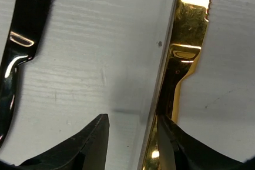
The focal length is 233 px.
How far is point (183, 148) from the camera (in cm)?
8.8
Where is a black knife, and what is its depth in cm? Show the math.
Position in the image: (17, 53)
Endpoints: (4, 47), (35, 54)
Size in pixels = √((35 - 4)² + (54 - 47)²) = 32 px
Actual size ≈ 1.9 cm
Depth = focal length · actual size / size in pixels = 233 · 1.9 / 32 = 13.8 cm
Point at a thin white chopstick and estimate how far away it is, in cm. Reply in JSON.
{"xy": [160, 77], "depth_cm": 14.6}
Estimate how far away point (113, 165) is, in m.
0.18
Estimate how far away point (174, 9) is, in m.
0.13
